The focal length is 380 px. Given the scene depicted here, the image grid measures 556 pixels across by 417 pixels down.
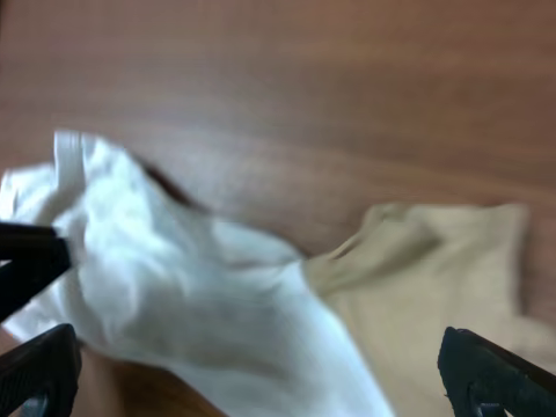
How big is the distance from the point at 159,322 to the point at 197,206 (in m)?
0.071

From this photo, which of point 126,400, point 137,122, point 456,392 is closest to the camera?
point 456,392

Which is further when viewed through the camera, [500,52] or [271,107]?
[271,107]

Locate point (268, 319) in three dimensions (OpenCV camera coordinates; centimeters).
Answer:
(-0.5, 5.8, 19.7)

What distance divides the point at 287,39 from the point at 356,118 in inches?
2.71

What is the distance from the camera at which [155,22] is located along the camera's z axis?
0.267 meters

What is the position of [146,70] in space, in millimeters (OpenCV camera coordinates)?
(-93, -97, 261)

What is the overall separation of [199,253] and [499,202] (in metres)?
0.156

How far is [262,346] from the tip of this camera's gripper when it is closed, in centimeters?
10.7

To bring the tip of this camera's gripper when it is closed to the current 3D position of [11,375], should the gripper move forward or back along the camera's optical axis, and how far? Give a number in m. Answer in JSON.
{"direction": "back", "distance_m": 0.027}

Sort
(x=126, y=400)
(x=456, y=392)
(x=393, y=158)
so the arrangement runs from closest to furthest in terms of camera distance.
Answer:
(x=456, y=392)
(x=393, y=158)
(x=126, y=400)

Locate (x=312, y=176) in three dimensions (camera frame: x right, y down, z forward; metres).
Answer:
(0.018, -0.017, 0.204)

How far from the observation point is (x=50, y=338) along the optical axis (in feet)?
0.267

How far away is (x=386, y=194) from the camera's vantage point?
7.46 inches

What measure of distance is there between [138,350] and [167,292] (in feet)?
0.126

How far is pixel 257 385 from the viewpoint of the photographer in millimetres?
192

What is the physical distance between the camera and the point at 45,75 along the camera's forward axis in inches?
11.71

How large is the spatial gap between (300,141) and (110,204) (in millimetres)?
134

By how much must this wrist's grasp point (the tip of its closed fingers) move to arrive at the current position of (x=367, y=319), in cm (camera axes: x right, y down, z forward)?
(4.6, 1.8, 8.6)

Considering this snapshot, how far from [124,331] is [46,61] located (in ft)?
0.756

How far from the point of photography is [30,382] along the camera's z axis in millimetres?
73

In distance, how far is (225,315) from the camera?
8.09 inches

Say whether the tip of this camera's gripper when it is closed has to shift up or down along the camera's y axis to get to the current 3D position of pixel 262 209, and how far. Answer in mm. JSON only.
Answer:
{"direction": "up", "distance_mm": 34}

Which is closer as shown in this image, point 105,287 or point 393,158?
point 393,158

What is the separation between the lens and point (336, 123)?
0.675 feet

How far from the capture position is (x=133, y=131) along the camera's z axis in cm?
25.4

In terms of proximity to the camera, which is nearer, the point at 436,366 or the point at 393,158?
the point at 436,366
